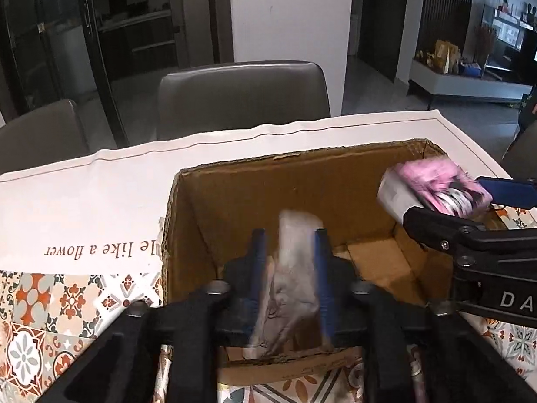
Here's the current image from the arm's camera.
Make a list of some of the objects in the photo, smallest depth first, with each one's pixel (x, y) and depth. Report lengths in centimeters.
1. cardboard box: [214, 210]; 22.7 cm
2. gray leather chair: [242, 95]; 53.0 cm
3. cardboard box: [447, 55]; 185.8 cm

